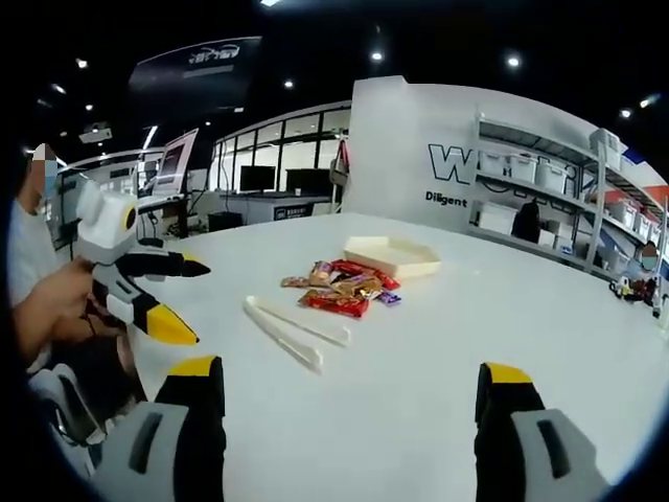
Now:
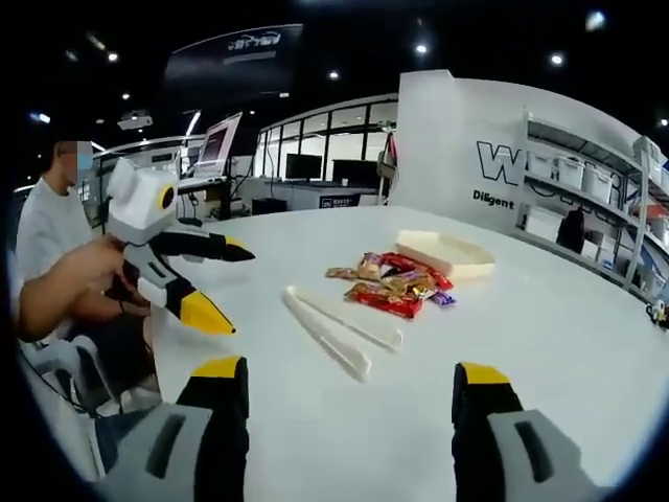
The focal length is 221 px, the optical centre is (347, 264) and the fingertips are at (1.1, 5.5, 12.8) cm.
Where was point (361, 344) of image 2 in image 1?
[315, 342]
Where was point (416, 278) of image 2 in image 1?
[363, 281]
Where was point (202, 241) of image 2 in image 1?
[162, 259]
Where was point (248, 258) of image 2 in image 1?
[204, 272]
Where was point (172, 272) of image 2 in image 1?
[138, 289]
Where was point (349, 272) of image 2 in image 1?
[301, 281]
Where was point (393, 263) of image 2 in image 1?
[342, 269]
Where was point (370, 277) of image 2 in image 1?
[320, 284]
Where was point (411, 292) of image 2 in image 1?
[358, 294]
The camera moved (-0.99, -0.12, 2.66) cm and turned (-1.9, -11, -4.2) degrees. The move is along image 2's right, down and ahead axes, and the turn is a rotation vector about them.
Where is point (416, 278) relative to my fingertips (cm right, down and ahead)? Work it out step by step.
In image 1: (363, 281)
Lens distortion: too large to triangulate
Estimated depth ≈ 28.7 cm
Right of the camera ≈ 9.3 cm
Down from the camera ≈ 2.0 cm
From the fingertips = (right, down, depth) − fingertips = (9.3, 2.0, 28.7) − (1.1, 5.5, 12.8) = (8.2, -3.5, 15.9) cm
Between the fingers? no
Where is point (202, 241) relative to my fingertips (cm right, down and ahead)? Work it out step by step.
In image 1: (162, 259)
Lens distortion: too large to triangulate
Estimated depth ≈ 21.8 cm
Right of the camera ≈ -17.1 cm
Down from the camera ≈ -2.7 cm
From the fingertips = (right, down, depth) − fingertips = (-17.1, -2.7, 21.8) − (1.1, 5.5, 12.8) = (-18.2, -8.2, 9.0) cm
Between the fingers? no
